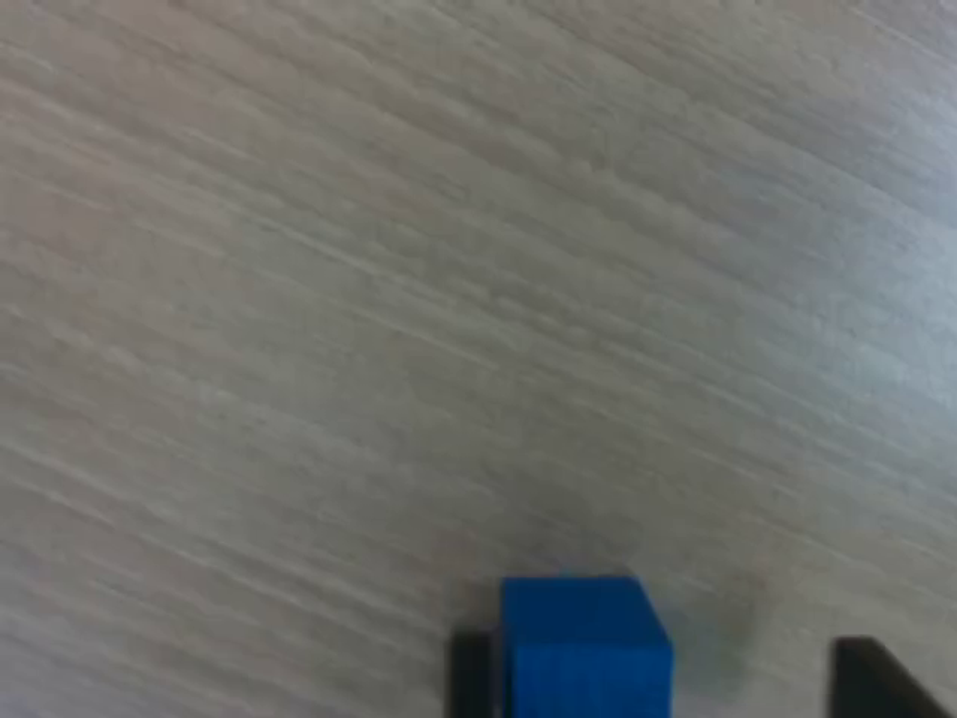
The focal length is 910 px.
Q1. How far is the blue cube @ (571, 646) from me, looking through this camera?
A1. 5.6 inches

